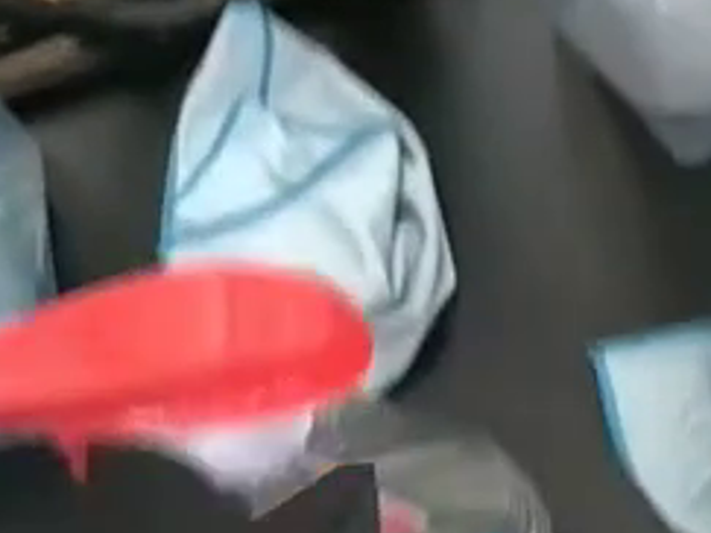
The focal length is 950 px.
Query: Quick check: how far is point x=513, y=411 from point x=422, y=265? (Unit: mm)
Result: 89
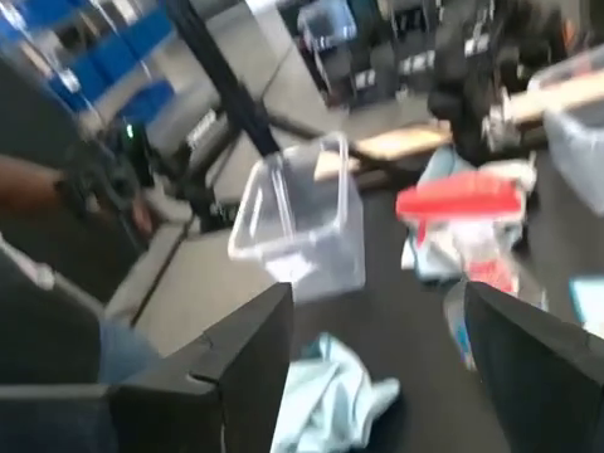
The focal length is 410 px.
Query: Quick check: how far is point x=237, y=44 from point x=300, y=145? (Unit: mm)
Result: 4815
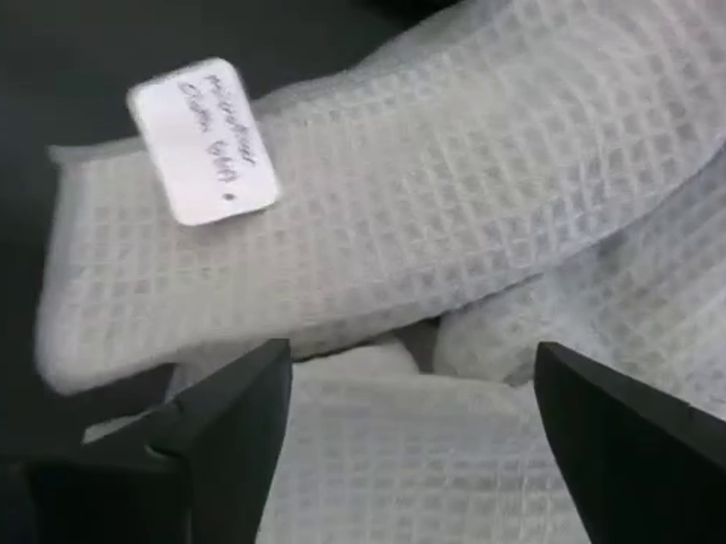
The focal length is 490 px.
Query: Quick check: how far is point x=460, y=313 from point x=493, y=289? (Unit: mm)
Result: 13
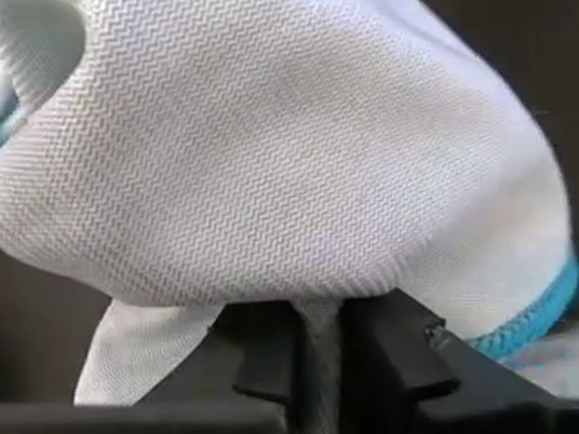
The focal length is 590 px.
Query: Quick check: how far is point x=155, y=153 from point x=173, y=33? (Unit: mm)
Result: 16
